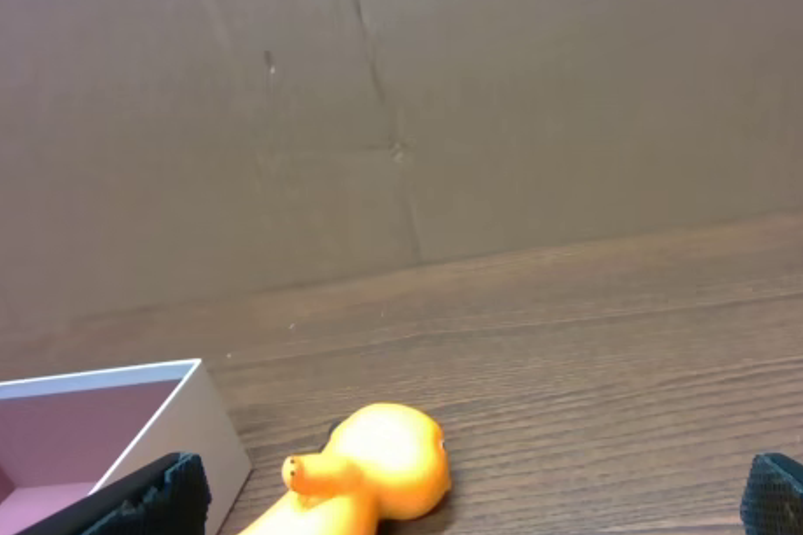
What move in the plane normal to the approach direction makes the tool tip face the orange dinosaur toy head-on, in centimeters? A rough figure will do. Leave out the unit. Positive means right and down.
Answer:
(-6, 14)
From the tips of the fingers, how far forward along the approach axis is the orange dinosaur toy, in centimeters? A rough figure will do. Leave out the unit.
Answer:
13
